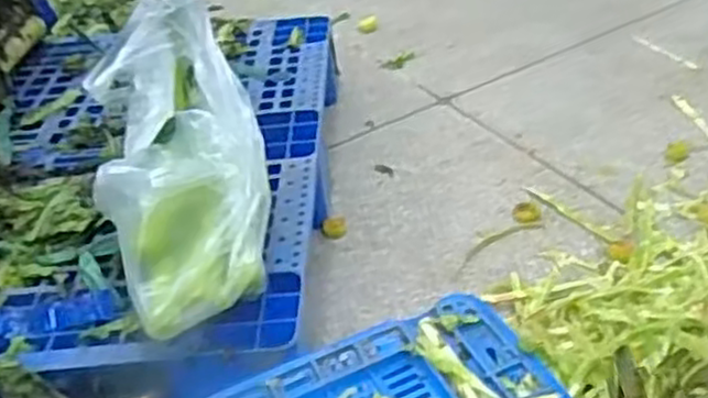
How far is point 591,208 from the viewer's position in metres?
1.38

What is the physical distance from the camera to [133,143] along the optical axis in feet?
3.99

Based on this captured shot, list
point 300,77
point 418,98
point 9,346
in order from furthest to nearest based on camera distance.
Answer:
1. point 418,98
2. point 300,77
3. point 9,346

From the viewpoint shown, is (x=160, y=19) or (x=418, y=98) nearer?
(x=160, y=19)

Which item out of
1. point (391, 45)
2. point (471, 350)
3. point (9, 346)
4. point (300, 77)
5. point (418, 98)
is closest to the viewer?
point (471, 350)

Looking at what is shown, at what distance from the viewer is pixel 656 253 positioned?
4.056 feet

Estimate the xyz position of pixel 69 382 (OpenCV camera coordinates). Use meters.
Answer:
(-0.386, 0.250, 1.128)

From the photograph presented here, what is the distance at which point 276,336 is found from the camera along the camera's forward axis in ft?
3.22

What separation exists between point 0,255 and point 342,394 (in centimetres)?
70.9

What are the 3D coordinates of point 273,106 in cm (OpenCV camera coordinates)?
(-14.6, -17.0, 148.4)

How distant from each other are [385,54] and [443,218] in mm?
704

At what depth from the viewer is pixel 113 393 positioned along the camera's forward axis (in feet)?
3.72

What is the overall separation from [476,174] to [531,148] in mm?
144

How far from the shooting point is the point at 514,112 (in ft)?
5.48

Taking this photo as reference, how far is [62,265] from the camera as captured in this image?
45.04 inches

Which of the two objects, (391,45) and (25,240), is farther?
(391,45)

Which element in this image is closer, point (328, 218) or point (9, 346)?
point (9, 346)

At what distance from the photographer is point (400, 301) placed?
4.048 feet

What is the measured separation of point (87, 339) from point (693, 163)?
42.16 inches

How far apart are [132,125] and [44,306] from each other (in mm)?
299

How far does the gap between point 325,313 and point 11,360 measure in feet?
1.42

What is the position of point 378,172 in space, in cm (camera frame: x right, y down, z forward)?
(4.7, -5.2, 154.0)

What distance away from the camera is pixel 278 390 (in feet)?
2.09
